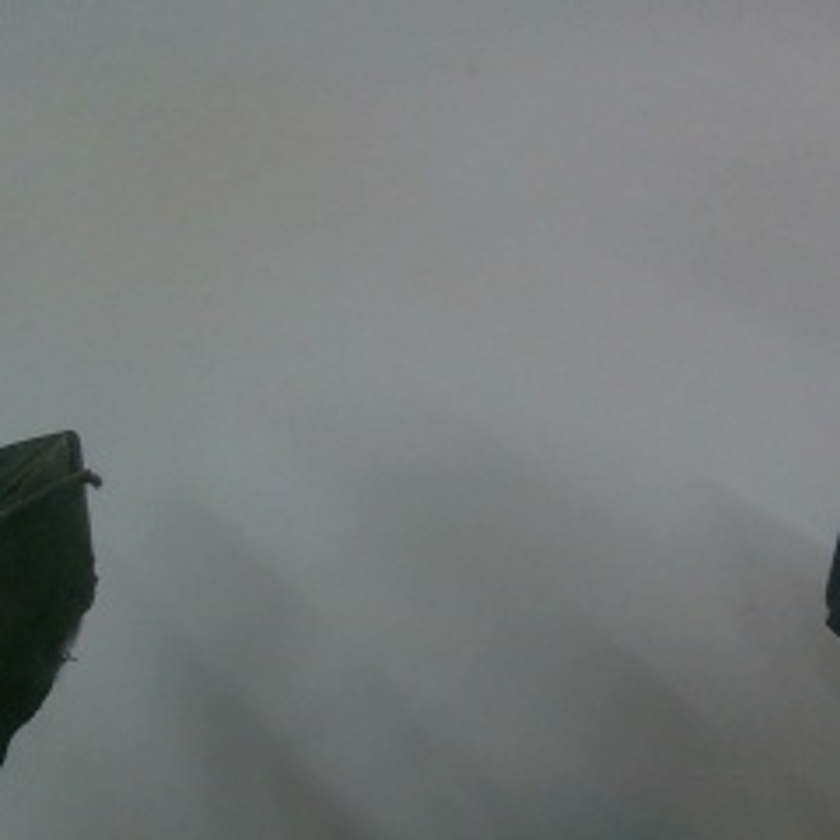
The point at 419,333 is 0.0 centimeters above the tabletop.
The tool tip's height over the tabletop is 3.1 centimeters.
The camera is 12.3 centimeters above the tabletop.
